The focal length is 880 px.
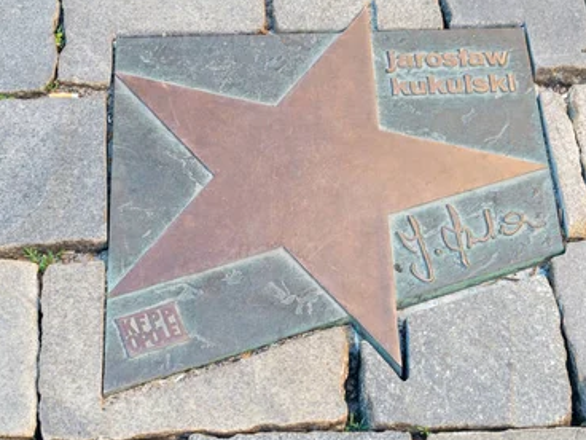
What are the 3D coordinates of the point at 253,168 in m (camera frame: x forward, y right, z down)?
(2.37, -0.10, -0.14)

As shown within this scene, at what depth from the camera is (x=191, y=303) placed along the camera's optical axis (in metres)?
2.25

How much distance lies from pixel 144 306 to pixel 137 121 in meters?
0.54

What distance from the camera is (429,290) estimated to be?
7.47 ft

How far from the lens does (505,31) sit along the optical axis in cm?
262

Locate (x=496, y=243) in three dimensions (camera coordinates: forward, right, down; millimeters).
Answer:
(2320, 542, 62)

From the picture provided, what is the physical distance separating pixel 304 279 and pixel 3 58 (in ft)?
3.74

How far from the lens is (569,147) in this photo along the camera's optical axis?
2.47m

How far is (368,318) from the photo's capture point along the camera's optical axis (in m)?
2.24

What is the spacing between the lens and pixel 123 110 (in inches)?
98.3

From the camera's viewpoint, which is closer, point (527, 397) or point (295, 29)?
point (527, 397)

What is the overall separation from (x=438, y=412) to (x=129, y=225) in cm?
93

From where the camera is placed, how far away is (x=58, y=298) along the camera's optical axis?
2.31 meters

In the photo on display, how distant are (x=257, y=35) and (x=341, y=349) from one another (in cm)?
99

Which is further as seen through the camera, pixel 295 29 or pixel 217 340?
pixel 295 29

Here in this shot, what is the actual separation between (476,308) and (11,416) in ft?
3.91

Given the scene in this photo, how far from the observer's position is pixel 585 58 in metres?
2.60

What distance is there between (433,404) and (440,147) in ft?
2.30

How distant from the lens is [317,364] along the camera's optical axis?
2231mm

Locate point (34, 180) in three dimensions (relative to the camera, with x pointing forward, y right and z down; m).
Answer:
(2.43, -0.71, -0.11)
